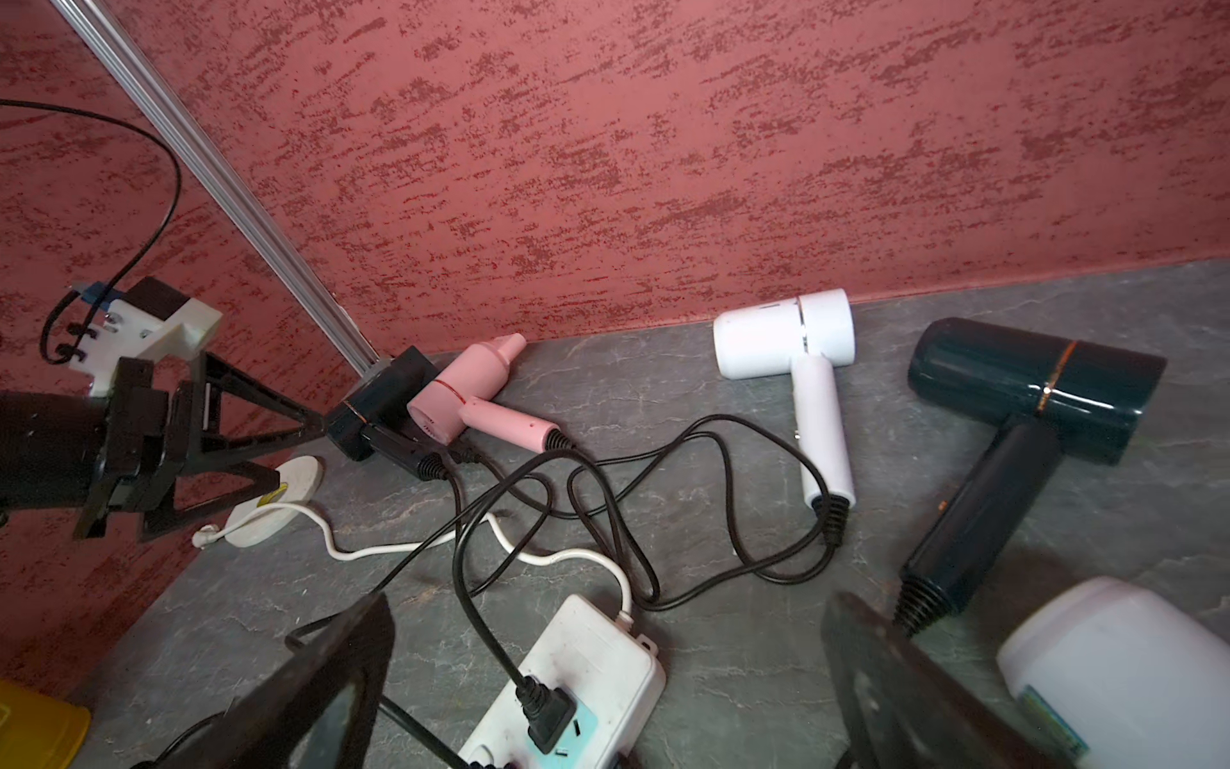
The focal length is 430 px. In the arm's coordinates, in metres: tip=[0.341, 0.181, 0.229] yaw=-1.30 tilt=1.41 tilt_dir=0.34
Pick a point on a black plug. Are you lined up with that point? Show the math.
Black plug: at (548, 709)
Spot straight below the gripper: below the image
Error right in the image: about -0.097 m
Error up in the image: about 0.046 m
Image right, in the arm's axes = (cos(yaw), sin(yaw)) = (cos(-1.30), sin(-1.30)) = (0.267, -0.964)
Image up, in the arm's axes = (-sin(yaw), cos(yaw)) = (0.964, 0.267)
Move = error right * image right + error up * image up = -0.097 * (0.267, -0.964) + 0.046 * (0.964, 0.267) = (0.018, 0.106) m
Goal = tip + move = (0.341, 0.181) + (0.018, 0.106) = (0.359, 0.287) m
Distance to move = sqrt(0.018^2 + 0.106^2) = 0.108 m
Lined up (within 0.02 m)? 0.108 >= 0.02, so no
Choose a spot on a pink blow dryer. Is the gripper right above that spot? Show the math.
Pink blow dryer: at (450, 407)
Spot straight below the gripper: below the image
Error right in the image: about -0.255 m
Error up in the image: about 0.338 m
Image right, in the arm's axes = (cos(yaw), sin(yaw)) = (cos(-1.30), sin(-1.30)) = (0.267, -0.964)
Image up, in the arm's axes = (-sin(yaw), cos(yaw)) = (0.964, 0.267)
Move = error right * image right + error up * image up = -0.255 * (0.267, -0.964) + 0.338 * (0.964, 0.267) = (0.258, 0.336) m
Goal = tip + move = (0.341, 0.181) + (0.258, 0.336) = (0.599, 0.517) m
Distance to move = sqrt(0.258^2 + 0.336^2) = 0.424 m
Lined up (within 0.02 m)? 0.424 >= 0.02, so no
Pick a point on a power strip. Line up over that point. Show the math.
Power strip: at (587, 658)
Spot straight below the gripper: below the image
Error right in the image: about -0.082 m
Error up in the image: about 0.075 m
Image right, in the arm's axes = (cos(yaw), sin(yaw)) = (cos(-1.30), sin(-1.30)) = (0.267, -0.964)
Image up, in the arm's axes = (-sin(yaw), cos(yaw)) = (0.964, 0.267)
Move = error right * image right + error up * image up = -0.082 * (0.267, -0.964) + 0.075 * (0.964, 0.267) = (0.050, 0.099) m
Goal = tip + move = (0.341, 0.181) + (0.050, 0.099) = (0.391, 0.280) m
Distance to move = sqrt(0.050^2 + 0.099^2) = 0.111 m
Lined up before moving (within 0.02 m)? 0.111 >= 0.02, so no
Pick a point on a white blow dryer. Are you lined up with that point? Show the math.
White blow dryer: at (792, 338)
Spot straight below the gripper: below the image
Error right in the image: about 0.115 m
Error up in the image: about 0.287 m
Image right, in the arm's axes = (cos(yaw), sin(yaw)) = (cos(-1.30), sin(-1.30)) = (0.267, -0.964)
Image up, in the arm's axes = (-sin(yaw), cos(yaw)) = (0.964, 0.267)
Move = error right * image right + error up * image up = 0.115 * (0.267, -0.964) + 0.287 * (0.964, 0.267) = (0.307, -0.034) m
Goal = tip + move = (0.341, 0.181) + (0.307, -0.034) = (0.648, 0.147) m
Distance to move = sqrt(0.307^2 + (-0.034)^2) = 0.309 m
Lined up (within 0.02 m)? 0.309 >= 0.02, so no
